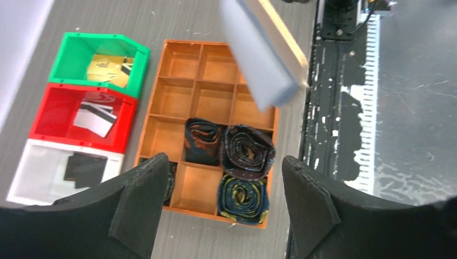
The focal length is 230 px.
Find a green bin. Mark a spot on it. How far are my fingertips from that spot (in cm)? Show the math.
Where the fingertips would meet: at (224, 159), depth ≈ 14.9 cm
Green bin: at (81, 45), depth ≈ 52.9 cm
Ahead = object depth − fingertip depth = 52.9 − 14.9 = 38.0 cm
Right of the fingertips ≈ -33.4 cm
Down from the fingertips ≈ -21.3 cm
Straight-line distance = √(ahead² + right² + down²) = √(38.0² + (-33.4)² + (-21.3)²) = 54.9 cm
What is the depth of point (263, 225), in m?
0.387
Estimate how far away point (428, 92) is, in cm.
44.6
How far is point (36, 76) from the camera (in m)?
0.587
